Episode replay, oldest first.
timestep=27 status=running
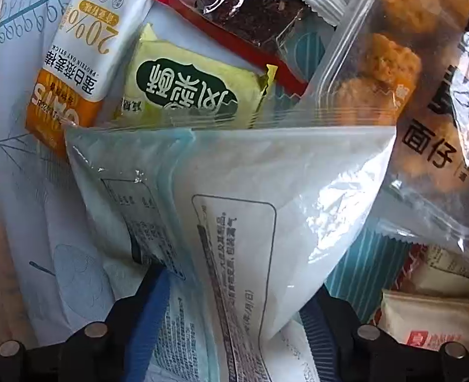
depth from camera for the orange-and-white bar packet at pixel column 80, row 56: The depth is 12.3 cm.
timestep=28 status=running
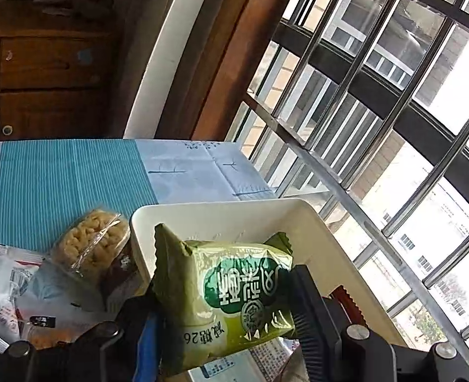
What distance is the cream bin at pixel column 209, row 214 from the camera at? 34.1 cm.
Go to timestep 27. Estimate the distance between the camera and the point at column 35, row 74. About 15.6 cm.
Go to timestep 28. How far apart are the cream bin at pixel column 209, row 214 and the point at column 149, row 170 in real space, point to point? 17.8 cm
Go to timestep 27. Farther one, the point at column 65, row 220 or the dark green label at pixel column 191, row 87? The point at column 65, row 220 is deeper.
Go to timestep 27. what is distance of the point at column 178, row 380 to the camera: Roughly 18.8 cm from the viewpoint.
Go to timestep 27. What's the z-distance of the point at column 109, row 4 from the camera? Roughly 11.3 cm from the viewpoint.
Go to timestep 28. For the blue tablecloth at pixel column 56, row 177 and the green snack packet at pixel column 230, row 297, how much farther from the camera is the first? Something like 27.9 cm.
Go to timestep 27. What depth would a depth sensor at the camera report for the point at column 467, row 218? Maybe 8.8 cm.
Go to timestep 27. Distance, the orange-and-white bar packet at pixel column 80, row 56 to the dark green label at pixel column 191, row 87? About 6.1 cm, straight-line.
